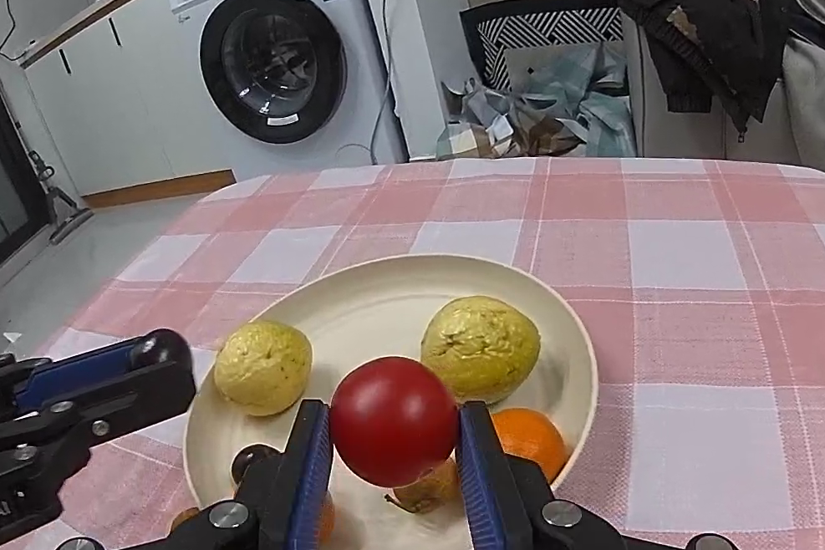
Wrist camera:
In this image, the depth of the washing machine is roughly 121 centimetres.
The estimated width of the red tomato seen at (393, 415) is 3 centimetres.
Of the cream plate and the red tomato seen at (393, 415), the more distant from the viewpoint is the cream plate.
